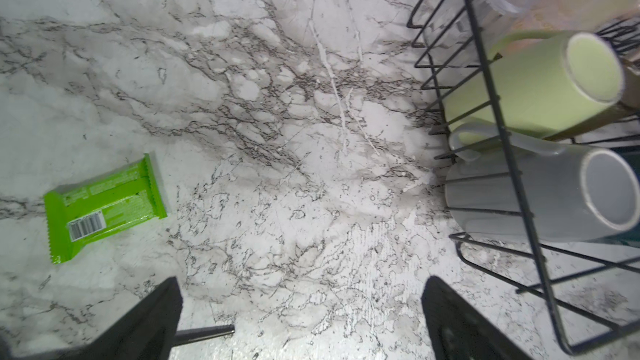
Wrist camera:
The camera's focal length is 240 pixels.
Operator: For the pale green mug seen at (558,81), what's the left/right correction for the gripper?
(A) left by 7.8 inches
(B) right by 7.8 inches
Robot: (B)
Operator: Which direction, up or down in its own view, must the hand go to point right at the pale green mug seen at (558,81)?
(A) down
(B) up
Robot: (B)
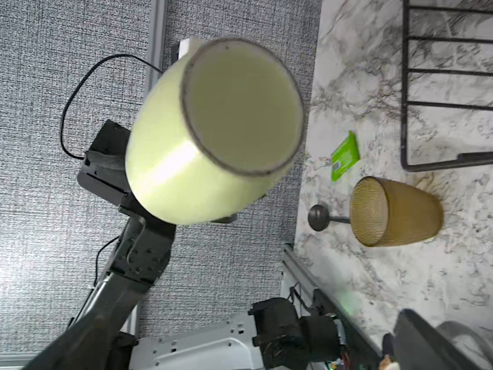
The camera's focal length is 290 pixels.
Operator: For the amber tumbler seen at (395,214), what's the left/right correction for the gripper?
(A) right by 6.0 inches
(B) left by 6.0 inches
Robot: (A)
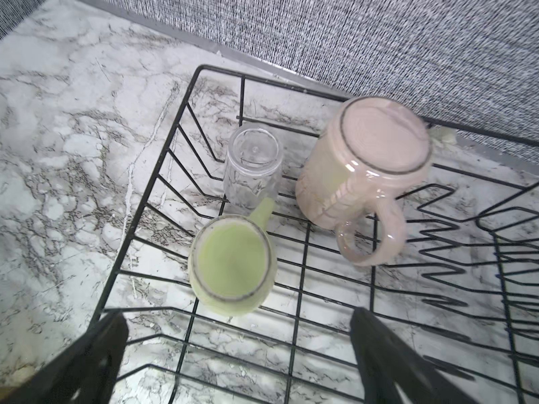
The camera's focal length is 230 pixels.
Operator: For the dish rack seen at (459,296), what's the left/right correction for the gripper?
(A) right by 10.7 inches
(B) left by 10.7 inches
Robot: (A)
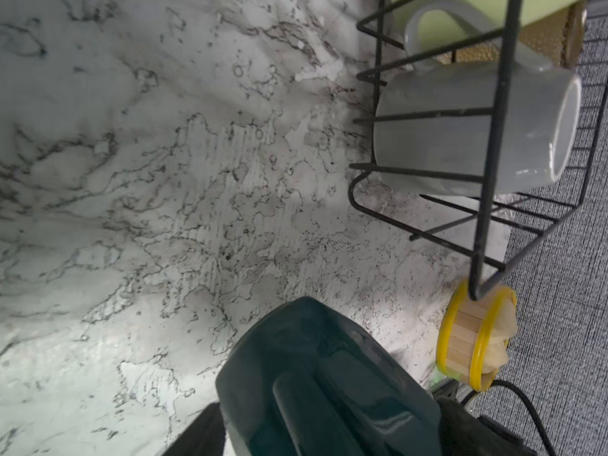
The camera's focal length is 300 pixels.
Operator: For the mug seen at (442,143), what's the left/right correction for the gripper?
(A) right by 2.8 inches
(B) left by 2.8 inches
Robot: (A)
